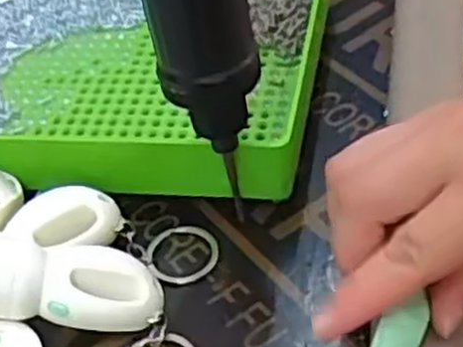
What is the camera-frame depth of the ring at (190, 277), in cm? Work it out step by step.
Edge pixels: (143, 256), (219, 255)
Real size across the view: about 3.1 cm
Size in pixels = sqrt((219 - 143)^2 + (256 - 255)^2) = 76 px
Focal length: about 800 px
Distance = focal length * real size / size in pixels = 800 * 3.1 / 76 = 32.6 cm
